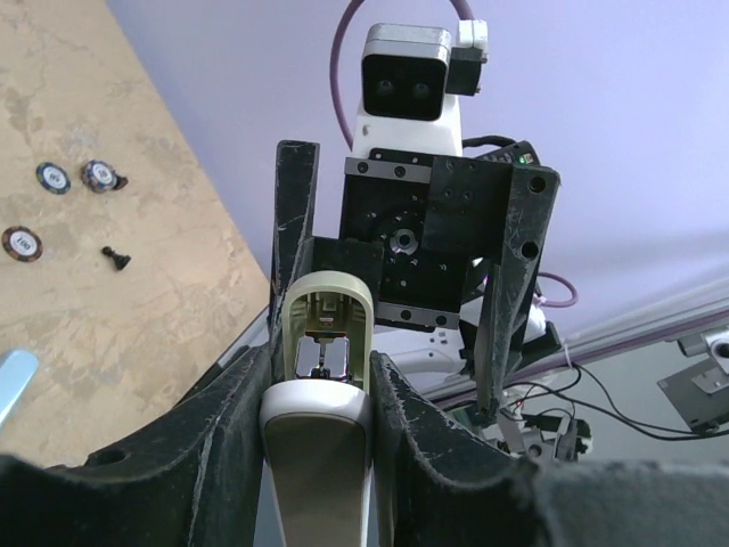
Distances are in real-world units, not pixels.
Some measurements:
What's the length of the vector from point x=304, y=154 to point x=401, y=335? ~39.0 cm.
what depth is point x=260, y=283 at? ~86.7 cm.
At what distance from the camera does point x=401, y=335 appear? ~60.6 cm.
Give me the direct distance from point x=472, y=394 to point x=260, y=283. ~42.2 cm.
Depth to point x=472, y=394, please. ~86.4 cm.
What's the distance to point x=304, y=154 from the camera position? ~24.9 cm.
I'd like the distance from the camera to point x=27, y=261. ~48.8 cm.
